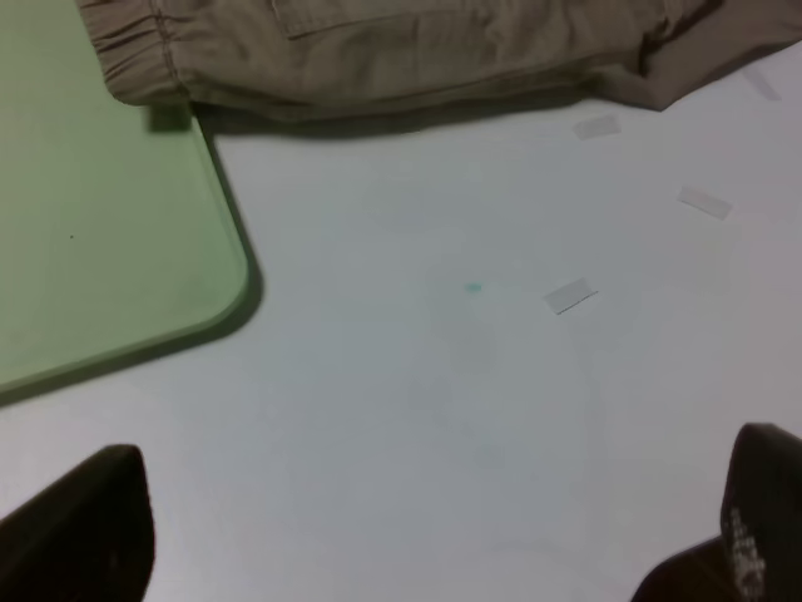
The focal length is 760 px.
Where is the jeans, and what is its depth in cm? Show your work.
Position in the image: (376, 50)
Edges: (99, 60), (752, 60)
Apparent span = 752 - 99 = 653 px
Real span ≈ 41.2 cm
Distance from the camera = focal length × real span / apparent span = 760 × 41.2 / 653 = 48.0 cm
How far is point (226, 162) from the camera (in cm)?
45.5
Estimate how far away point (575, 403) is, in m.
0.377
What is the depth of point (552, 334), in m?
0.398
